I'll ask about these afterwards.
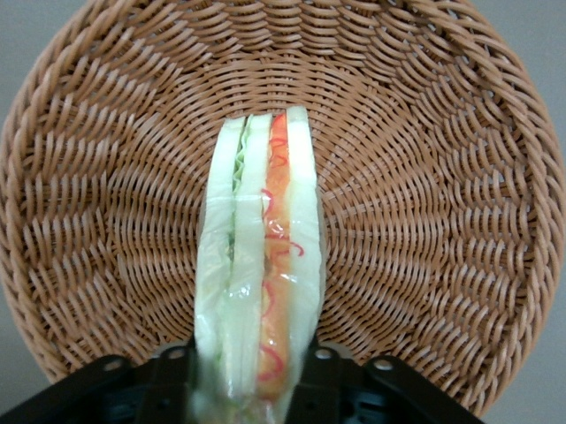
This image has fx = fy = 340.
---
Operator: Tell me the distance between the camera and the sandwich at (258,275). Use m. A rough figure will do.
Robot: Approx. 0.13 metres
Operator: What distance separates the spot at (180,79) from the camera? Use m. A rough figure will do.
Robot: Approx. 0.20 metres
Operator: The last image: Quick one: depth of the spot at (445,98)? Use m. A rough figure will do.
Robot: Approx. 0.19 metres
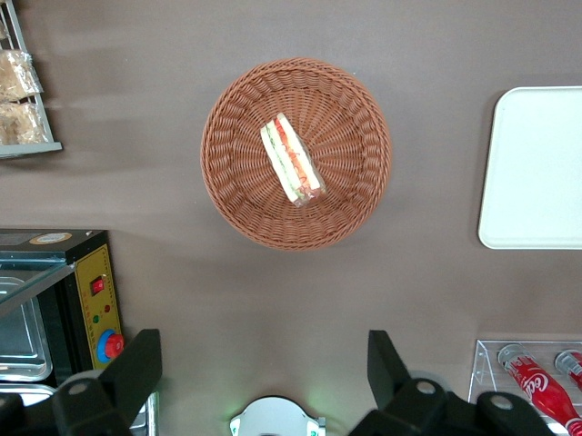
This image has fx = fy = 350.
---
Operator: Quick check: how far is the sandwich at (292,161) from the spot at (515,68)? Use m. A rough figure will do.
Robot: Approx. 0.38 metres
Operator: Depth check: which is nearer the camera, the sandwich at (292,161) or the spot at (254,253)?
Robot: The sandwich at (292,161)
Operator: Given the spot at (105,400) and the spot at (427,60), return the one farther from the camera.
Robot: The spot at (427,60)
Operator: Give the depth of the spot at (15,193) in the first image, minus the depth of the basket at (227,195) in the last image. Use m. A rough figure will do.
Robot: -0.41 metres
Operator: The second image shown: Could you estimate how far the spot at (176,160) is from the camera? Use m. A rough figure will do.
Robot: Approx. 0.61 metres
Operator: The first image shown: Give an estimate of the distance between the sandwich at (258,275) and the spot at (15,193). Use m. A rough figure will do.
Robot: Approx. 0.14 metres
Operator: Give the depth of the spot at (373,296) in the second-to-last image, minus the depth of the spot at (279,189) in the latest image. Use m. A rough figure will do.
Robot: -0.38 metres
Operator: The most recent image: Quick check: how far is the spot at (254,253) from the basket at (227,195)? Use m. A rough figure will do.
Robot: Approx. 0.13 metres
